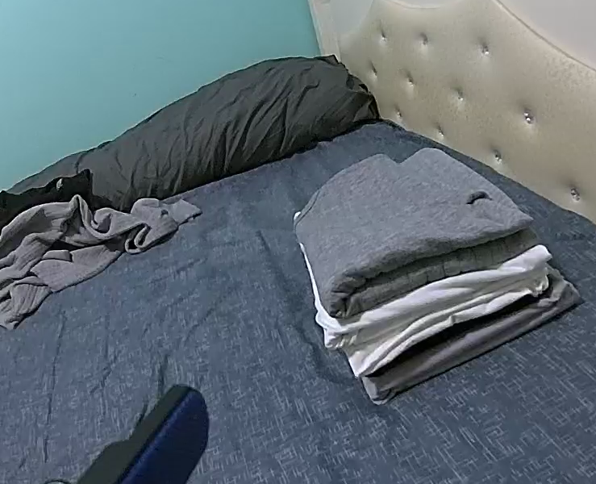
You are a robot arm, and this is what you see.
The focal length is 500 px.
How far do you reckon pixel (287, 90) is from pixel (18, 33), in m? about 0.940 metres
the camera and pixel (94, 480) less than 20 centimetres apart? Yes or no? yes
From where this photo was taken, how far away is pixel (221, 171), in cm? about 127.0 centimetres
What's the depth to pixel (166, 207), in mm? about 1180 millimetres
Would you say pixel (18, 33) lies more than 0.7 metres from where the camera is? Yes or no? yes
